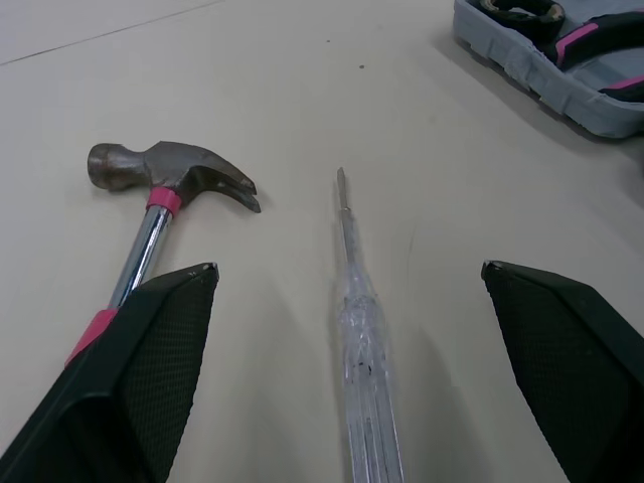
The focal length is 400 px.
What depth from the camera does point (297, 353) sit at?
0.405 ft

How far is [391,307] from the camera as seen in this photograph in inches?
5.10

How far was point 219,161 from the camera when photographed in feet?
0.52

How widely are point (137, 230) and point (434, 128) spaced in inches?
5.23

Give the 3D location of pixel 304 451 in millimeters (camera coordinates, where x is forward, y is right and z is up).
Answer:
(108, -5, -58)

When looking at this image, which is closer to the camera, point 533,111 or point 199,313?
point 199,313

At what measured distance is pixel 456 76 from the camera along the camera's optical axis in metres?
0.20

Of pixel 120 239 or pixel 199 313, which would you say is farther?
pixel 120 239

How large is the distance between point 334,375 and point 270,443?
26 mm

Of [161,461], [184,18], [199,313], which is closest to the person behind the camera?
[161,461]

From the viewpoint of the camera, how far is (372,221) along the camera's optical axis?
150 millimetres

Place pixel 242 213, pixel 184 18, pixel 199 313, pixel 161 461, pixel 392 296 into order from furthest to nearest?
pixel 184 18 → pixel 242 213 → pixel 392 296 → pixel 199 313 → pixel 161 461

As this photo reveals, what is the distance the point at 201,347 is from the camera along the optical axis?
0.09m

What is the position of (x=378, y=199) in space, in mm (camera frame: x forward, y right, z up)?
(156, 22, 16)

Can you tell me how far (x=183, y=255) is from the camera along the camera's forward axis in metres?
0.15

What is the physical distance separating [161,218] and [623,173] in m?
0.18

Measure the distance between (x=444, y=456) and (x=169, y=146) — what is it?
0.15 meters

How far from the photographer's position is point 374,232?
0.483 feet

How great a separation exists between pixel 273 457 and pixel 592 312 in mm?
86

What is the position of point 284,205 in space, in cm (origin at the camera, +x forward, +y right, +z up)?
(15.7, -1.5, 1.4)

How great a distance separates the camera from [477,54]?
20.5 cm

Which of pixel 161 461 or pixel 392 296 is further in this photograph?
pixel 392 296

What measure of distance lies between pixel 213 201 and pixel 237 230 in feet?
0.06
